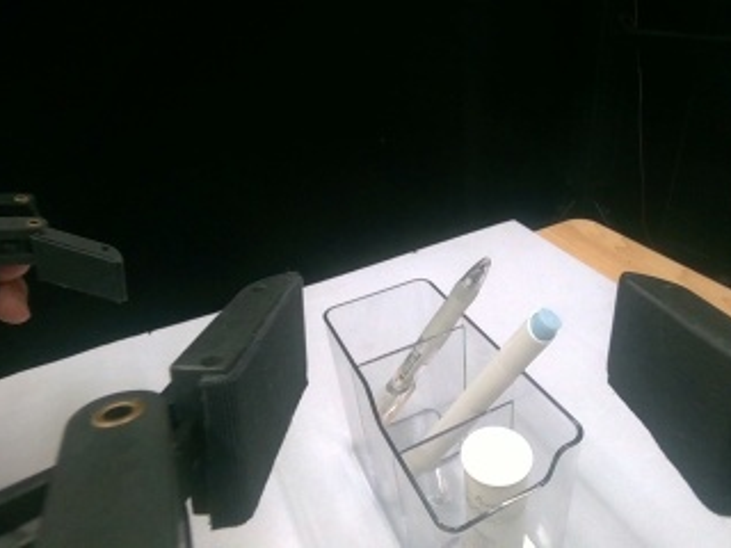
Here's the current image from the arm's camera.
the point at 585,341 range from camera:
363 millimetres
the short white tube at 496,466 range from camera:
179 millimetres
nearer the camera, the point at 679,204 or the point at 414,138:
the point at 414,138
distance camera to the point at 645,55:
1194 millimetres
